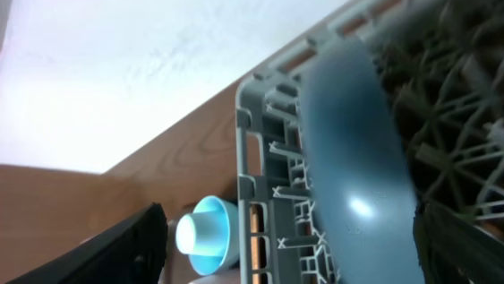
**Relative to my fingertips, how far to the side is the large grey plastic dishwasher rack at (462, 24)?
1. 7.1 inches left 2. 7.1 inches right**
2.

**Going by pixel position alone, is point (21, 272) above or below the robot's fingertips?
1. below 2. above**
1.

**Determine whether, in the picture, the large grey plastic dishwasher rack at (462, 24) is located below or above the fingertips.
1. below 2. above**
2.

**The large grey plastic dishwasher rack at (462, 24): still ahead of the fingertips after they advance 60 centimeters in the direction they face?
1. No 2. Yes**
1.

